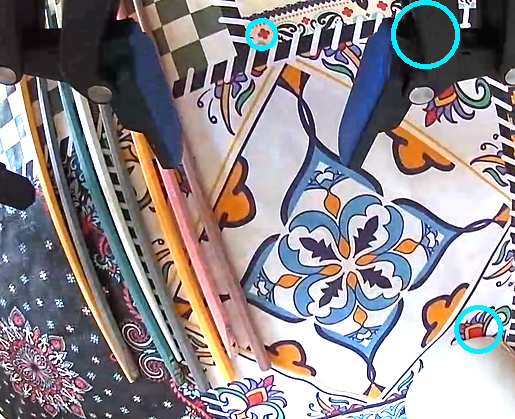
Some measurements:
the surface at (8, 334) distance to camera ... 19.7 centimeters
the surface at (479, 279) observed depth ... 15.5 centimeters
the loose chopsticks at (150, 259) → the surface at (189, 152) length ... 5.7 centimeters
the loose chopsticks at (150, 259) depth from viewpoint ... 16.6 centimeters
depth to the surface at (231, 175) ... 15.6 centimeters
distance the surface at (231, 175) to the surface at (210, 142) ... 1.8 centimeters
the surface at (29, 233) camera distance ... 17.3 centimeters
